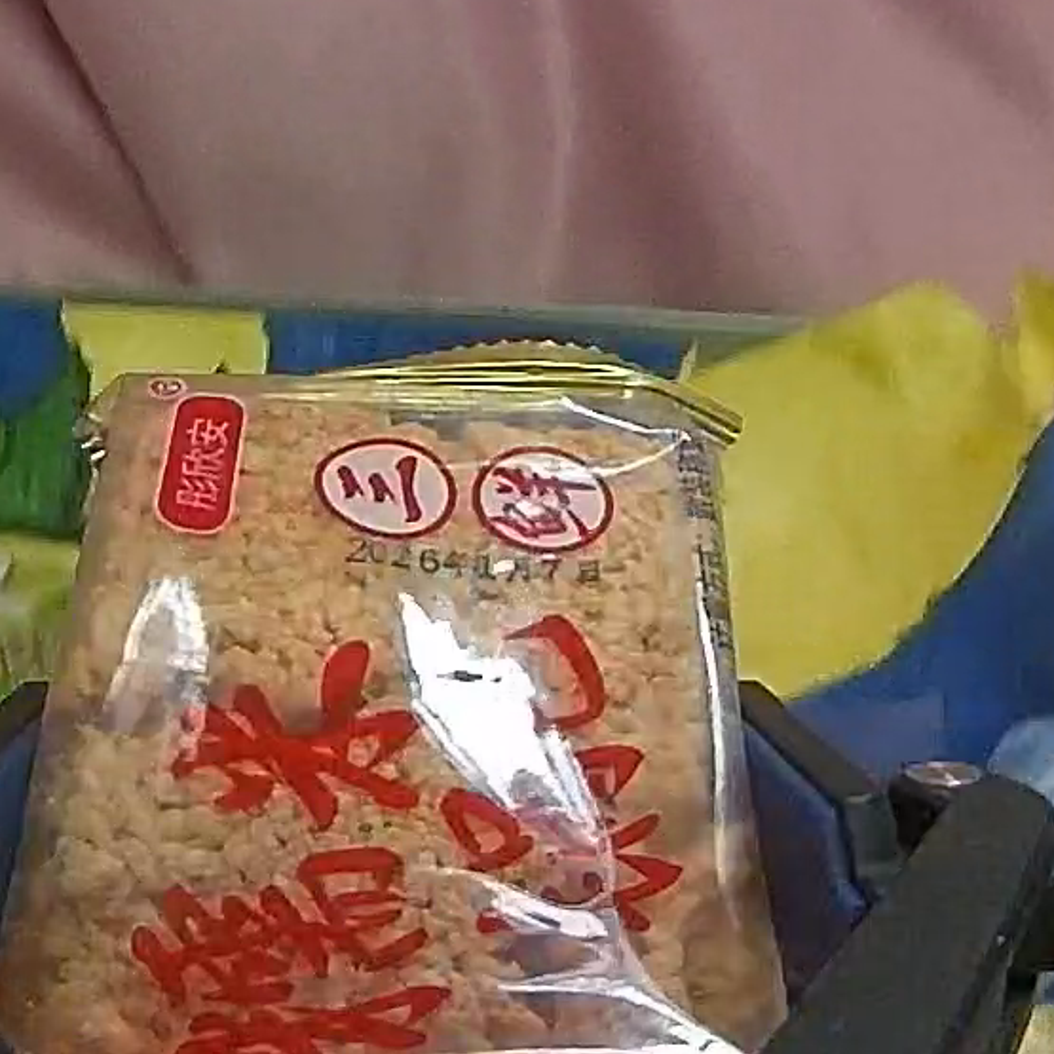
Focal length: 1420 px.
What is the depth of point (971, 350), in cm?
28.3
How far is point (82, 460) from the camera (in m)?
0.331
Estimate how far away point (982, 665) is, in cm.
23.2
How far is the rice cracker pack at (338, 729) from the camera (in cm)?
12.9
